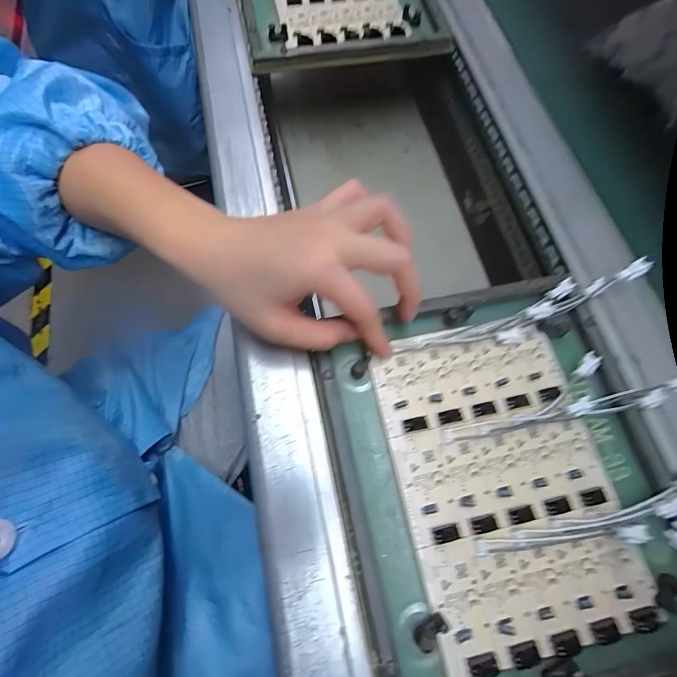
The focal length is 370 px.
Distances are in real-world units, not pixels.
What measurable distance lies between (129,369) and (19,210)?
240 millimetres

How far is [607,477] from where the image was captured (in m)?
0.233

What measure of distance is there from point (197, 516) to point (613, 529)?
365mm

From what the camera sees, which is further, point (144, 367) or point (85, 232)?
point (144, 367)

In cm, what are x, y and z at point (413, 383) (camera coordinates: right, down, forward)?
(5.2, 3.1, 25.3)

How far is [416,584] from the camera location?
0.699 feet

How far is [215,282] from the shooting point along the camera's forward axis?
216 millimetres

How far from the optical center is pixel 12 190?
218 millimetres

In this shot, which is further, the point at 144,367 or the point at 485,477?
the point at 144,367

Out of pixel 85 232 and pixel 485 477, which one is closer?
pixel 485 477

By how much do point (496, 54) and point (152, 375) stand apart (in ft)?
1.710

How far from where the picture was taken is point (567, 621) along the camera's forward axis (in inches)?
8.11

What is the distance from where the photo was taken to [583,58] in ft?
1.228

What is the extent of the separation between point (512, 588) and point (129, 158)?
359mm

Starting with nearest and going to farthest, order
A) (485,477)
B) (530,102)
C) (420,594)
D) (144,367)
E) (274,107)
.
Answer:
(420,594) → (485,477) → (530,102) → (144,367) → (274,107)

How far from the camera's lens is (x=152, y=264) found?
3.741 feet

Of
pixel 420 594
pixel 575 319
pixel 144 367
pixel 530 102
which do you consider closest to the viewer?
pixel 420 594

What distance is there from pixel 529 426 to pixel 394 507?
0.104 metres

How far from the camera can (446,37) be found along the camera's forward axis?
0.368 metres

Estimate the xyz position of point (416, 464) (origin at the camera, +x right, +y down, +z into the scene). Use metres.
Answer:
(0.050, 0.081, 0.235)

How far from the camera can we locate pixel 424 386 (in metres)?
0.253

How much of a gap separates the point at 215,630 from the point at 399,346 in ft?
1.095

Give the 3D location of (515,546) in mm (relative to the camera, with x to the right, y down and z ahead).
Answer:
(105, 123, 216)
